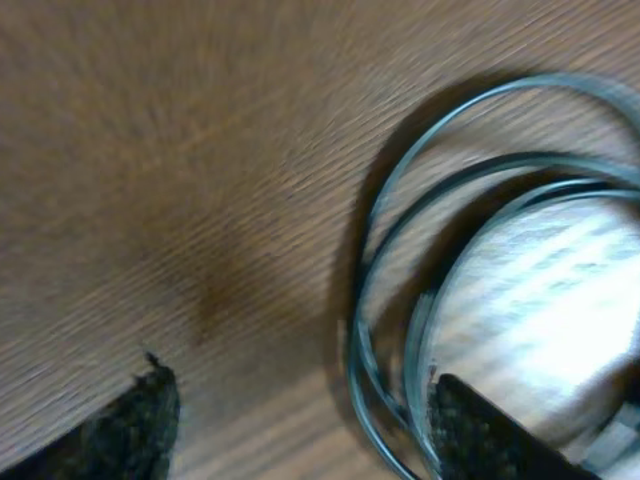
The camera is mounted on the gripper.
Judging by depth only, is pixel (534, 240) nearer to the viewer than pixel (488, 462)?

no

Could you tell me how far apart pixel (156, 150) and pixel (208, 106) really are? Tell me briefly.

About 0.016m, straight-line.

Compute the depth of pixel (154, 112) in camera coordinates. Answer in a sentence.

The camera is 0.100m from pixel (154, 112).

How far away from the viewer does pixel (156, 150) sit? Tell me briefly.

0.101m, roughly.

